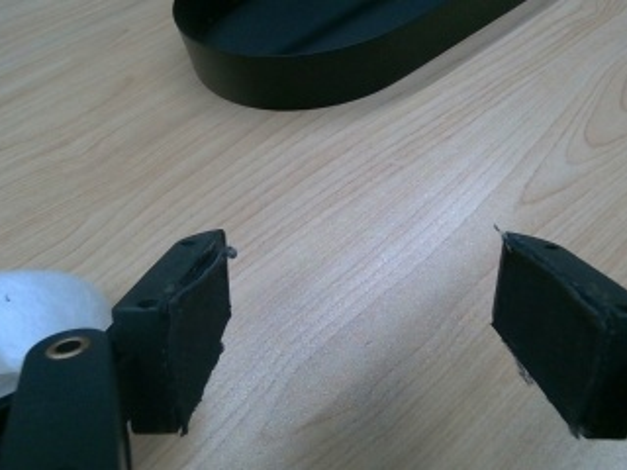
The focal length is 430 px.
The Euclidean distance from the surface at 537,443 to the surface at 477,20 measures 0.21 m.
The range from the camera to the surface at 204,408 is 0.14 m.
The picture puts the surface at 477,20 at a depth of 0.23 m.
The scene depth at the surface at 522,265 is 0.09 m.
For the surface at 537,443 versus the surface at 289,104, the deeper object is the surface at 289,104.
The distance from the camera to the surface at 189,20 is 0.25 m.
The straight-line distance between the surface at 189,20 and the surface at 204,408 is 0.22 m.
The distance between the camera and the surface at 46,347 comes out to 0.07 m.
